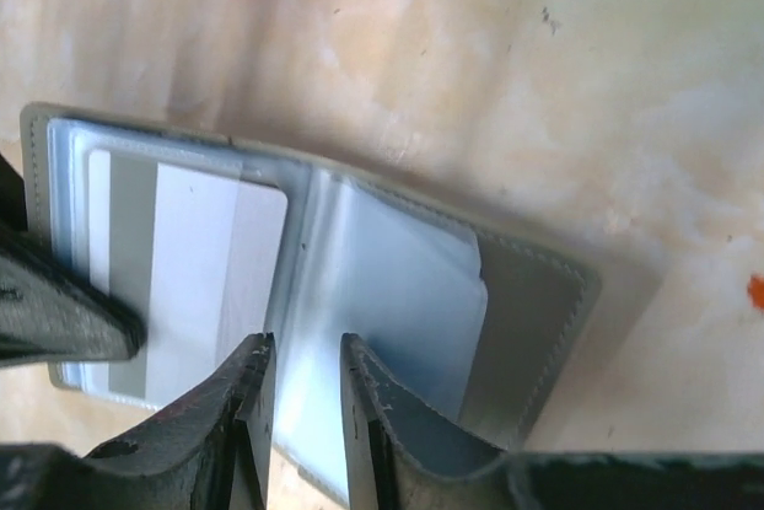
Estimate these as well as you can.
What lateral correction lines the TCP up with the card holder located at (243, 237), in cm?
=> Left: 1.7 centimetres
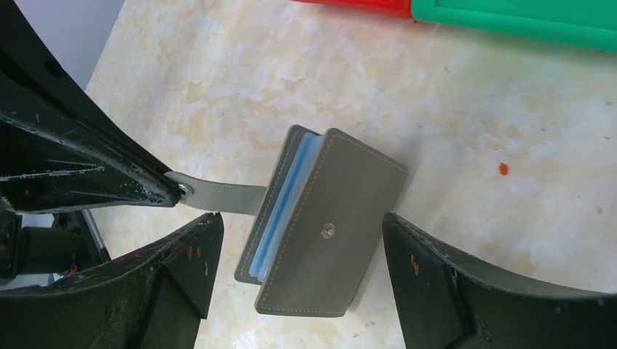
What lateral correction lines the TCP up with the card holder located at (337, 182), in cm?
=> Right: 1.9 centimetres
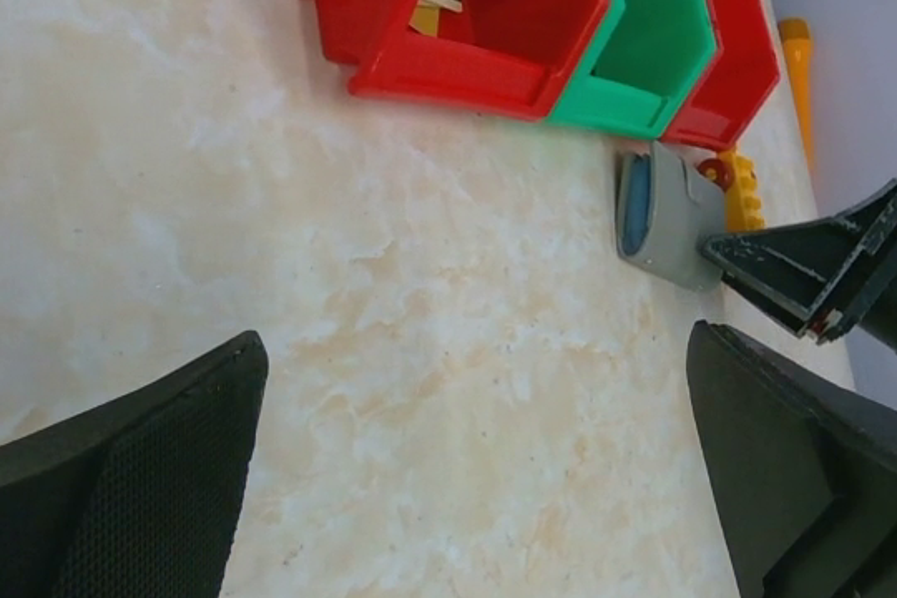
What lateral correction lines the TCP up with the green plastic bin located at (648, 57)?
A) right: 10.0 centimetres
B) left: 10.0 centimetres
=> A
